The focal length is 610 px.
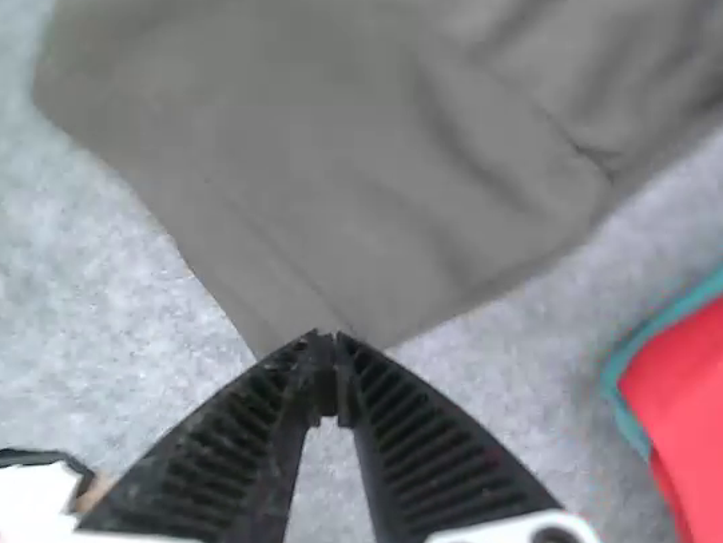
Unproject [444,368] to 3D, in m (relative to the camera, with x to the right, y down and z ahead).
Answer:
(0.026, 0.031, 0.191)

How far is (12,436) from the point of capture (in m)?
0.205

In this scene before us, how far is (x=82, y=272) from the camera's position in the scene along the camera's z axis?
17.9cm

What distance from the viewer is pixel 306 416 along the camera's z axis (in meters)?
0.121

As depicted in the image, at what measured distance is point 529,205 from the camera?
6.58 inches

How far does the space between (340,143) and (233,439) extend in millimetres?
88

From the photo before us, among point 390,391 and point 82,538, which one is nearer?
point 82,538

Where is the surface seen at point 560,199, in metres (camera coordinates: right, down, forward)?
(0.055, -0.020, 0.166)

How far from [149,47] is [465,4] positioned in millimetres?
78

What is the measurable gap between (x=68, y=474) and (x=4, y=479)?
2.2cm

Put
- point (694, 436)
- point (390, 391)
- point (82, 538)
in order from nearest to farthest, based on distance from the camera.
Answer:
1. point (82, 538)
2. point (390, 391)
3. point (694, 436)

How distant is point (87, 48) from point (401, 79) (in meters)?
0.078

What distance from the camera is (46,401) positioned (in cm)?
19.9

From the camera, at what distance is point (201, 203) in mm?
169

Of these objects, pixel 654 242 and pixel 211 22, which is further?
pixel 654 242

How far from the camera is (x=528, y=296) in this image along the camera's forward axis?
17.9 centimetres

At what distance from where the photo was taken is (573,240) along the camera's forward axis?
0.562 ft

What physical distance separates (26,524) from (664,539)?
0.737 feet

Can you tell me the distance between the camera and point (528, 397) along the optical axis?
0.196 metres

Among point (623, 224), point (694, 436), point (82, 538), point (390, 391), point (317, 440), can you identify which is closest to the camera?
point (82, 538)

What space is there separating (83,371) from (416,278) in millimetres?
109

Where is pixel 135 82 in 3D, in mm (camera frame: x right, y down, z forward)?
(-57, -48, 155)

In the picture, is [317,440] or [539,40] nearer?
[539,40]
